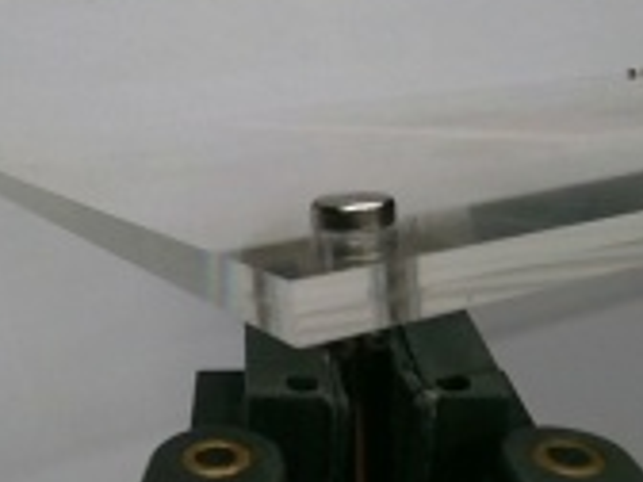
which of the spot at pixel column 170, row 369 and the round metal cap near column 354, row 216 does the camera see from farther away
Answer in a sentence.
In this photo, of the spot at pixel column 170, row 369 and the round metal cap near column 354, row 216, the more distant one is the spot at pixel column 170, row 369.
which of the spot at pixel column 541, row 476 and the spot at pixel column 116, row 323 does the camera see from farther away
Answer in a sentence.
In this photo, of the spot at pixel column 541, row 476 and the spot at pixel column 116, row 323, the more distant one is the spot at pixel column 116, row 323.
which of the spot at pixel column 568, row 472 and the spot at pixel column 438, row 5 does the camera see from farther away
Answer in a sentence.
In this photo, of the spot at pixel column 568, row 472 and the spot at pixel column 438, row 5, the more distant one is the spot at pixel column 438, row 5.
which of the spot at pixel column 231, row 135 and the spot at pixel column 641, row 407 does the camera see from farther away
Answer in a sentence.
In this photo, of the spot at pixel column 231, row 135 and the spot at pixel column 641, row 407, the more distant one is the spot at pixel column 231, row 135.
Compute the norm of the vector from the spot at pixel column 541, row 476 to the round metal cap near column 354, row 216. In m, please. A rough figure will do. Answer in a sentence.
The real-world distance between the spot at pixel column 541, row 476 and the round metal cap near column 354, row 216 is approximately 0.04 meters.
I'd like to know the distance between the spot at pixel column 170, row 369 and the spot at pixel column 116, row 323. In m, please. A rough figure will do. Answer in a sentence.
The actual distance between the spot at pixel column 170, row 369 and the spot at pixel column 116, row 323 is close to 0.02 meters.
